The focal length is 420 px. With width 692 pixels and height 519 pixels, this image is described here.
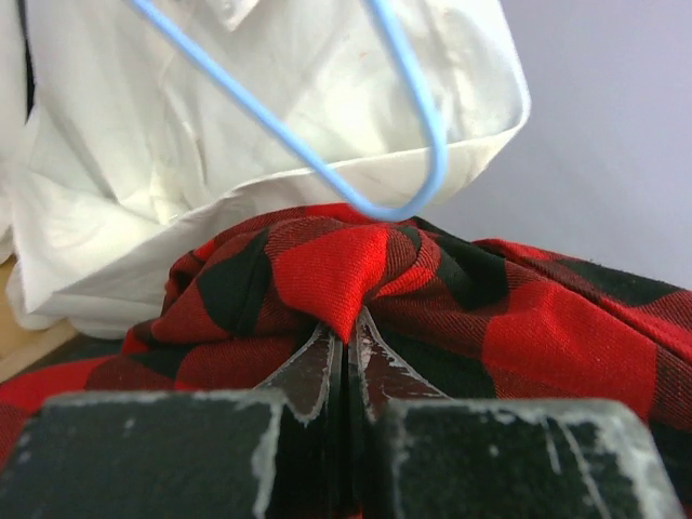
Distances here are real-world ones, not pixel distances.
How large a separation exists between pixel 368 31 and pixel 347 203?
3.24 inches

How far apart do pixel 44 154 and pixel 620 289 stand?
1.522 ft

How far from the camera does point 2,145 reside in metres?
0.378

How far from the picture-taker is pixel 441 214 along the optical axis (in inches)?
29.10

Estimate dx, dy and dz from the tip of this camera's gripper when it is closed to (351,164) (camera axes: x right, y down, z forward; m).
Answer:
(0.002, -0.063, 0.050)

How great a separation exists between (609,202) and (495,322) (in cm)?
52.0

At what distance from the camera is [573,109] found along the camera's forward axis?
554 millimetres

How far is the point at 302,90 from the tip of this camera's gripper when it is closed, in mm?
118

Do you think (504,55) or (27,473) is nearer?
(27,473)

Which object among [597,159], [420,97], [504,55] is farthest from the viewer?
[597,159]

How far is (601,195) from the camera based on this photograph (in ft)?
1.814

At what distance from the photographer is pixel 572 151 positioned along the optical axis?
56.7 centimetres

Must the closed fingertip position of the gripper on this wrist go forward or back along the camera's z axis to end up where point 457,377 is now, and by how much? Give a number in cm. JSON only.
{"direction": "back", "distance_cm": 2.3}

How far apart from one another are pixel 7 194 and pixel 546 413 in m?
0.427

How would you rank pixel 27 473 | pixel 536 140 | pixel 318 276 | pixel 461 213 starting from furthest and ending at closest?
pixel 461 213 > pixel 536 140 > pixel 318 276 > pixel 27 473

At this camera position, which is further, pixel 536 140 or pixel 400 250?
pixel 536 140

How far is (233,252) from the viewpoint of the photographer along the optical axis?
0.492ft

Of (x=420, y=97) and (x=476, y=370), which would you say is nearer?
(x=476, y=370)

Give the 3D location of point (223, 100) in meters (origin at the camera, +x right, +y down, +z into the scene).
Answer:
(-0.077, -0.095, 0.251)

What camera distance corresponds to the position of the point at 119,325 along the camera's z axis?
321 mm

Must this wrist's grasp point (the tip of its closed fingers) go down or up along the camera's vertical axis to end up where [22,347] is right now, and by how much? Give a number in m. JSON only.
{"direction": "down", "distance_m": 0.049}

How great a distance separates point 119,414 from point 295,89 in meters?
0.198

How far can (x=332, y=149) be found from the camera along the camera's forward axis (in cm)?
20.7

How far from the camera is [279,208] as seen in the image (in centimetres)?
21.0

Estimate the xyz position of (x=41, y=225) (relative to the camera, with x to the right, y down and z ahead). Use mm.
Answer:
(-248, -27, 333)

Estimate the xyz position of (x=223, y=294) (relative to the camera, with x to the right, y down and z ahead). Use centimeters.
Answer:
(-4.4, 1.2, 14.2)

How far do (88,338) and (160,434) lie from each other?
383 millimetres
